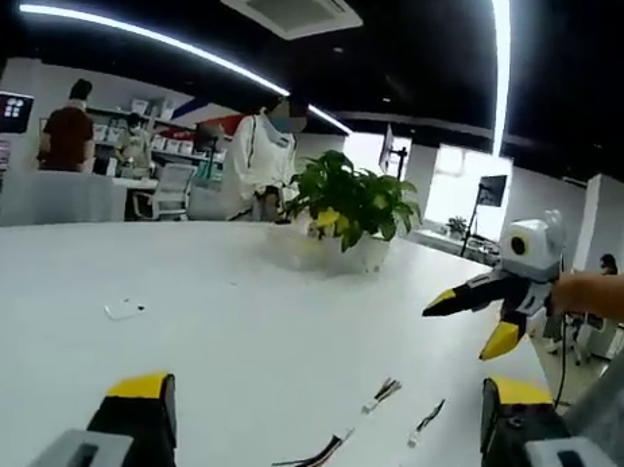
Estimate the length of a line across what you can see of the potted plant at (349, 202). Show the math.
True span ≈ 31.5 cm
Edge pixels: (303, 170), (395, 234)
Apparent span = √((395 - 303)² + (234 - 170)²) = 112 px
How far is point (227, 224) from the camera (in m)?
1.131
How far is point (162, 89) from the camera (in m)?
4.180
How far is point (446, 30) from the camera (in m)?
2.066
